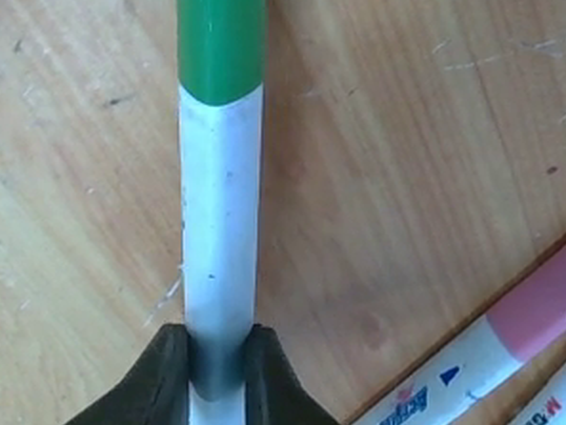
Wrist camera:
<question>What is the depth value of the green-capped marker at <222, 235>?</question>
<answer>Roughly 12.1 centimeters.</answer>
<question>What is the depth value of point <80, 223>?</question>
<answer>Roughly 14.3 centimeters.</answer>
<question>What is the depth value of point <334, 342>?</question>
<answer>Roughly 15.9 centimeters.</answer>
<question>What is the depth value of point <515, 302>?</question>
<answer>Roughly 14.5 centimeters.</answer>
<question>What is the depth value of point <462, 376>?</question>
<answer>Roughly 15.1 centimeters.</answer>
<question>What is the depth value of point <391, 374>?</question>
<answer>Roughly 16.4 centimeters.</answer>
